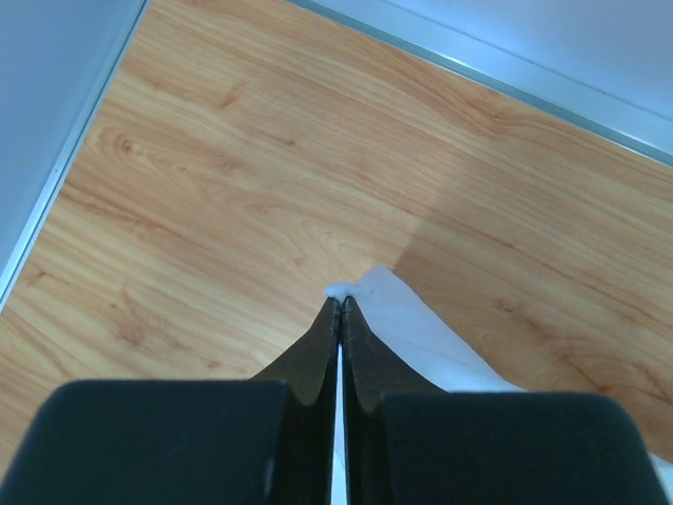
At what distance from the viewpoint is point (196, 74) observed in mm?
314

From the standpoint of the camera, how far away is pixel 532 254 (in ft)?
0.909

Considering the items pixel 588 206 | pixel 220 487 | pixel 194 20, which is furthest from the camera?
pixel 194 20

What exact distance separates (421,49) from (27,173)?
1.074 feet

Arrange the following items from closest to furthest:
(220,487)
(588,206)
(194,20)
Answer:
(220,487)
(588,206)
(194,20)

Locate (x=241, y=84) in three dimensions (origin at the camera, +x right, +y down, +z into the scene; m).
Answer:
(-0.077, -0.129, 0.309)

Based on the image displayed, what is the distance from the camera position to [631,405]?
0.265m

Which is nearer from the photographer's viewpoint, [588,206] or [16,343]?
[588,206]

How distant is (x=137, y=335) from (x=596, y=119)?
0.367m

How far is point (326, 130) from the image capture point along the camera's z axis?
0.980ft

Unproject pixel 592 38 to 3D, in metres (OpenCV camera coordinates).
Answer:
(0.145, -0.127, 0.236)

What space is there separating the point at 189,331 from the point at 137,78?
0.203 metres

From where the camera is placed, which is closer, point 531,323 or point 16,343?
point 531,323

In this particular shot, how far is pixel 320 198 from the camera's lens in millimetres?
297

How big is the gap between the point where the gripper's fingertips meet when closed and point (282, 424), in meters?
0.116

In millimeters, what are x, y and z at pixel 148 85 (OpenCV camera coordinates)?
(-153, -133, 318)

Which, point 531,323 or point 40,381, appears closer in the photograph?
point 531,323

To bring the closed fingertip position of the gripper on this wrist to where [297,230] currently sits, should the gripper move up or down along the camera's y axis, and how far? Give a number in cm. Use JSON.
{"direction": "up", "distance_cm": 3.8}

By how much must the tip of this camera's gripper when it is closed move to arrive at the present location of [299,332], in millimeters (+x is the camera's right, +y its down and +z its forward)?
(-31, 35, 146)

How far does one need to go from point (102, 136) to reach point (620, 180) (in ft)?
1.254

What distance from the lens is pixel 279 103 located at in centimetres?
30.4

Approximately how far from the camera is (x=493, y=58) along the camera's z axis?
0.288 meters

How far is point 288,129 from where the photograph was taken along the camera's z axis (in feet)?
0.992

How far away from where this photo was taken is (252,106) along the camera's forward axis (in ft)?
1.006

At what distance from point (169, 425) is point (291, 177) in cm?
28.0

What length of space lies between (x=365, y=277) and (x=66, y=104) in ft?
0.933

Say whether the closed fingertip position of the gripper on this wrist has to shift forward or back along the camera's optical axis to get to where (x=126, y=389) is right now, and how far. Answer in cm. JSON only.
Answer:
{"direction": "back", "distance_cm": 11.6}
